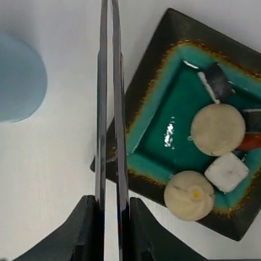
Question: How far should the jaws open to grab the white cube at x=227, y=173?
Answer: 1.6 in

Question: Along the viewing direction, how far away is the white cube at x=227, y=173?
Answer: 15.0 in

